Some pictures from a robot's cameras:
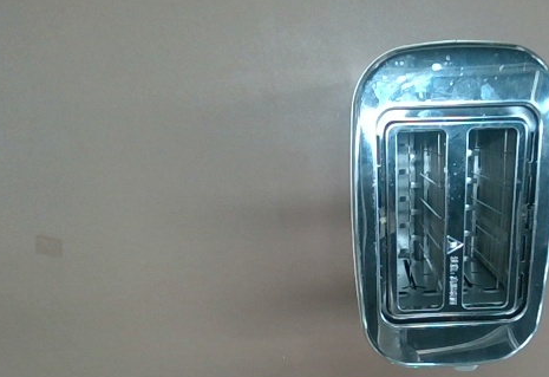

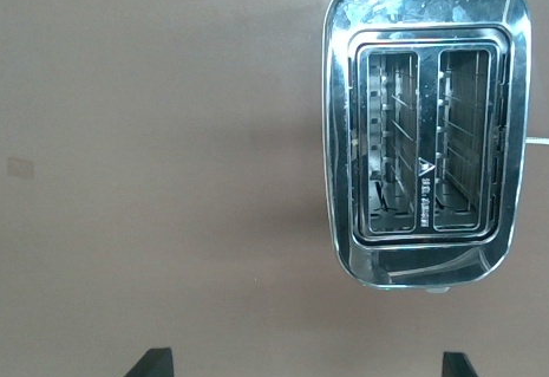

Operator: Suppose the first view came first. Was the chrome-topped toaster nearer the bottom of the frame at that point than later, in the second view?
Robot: yes
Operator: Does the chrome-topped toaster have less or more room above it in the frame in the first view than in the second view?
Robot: more
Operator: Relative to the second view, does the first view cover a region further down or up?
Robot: up
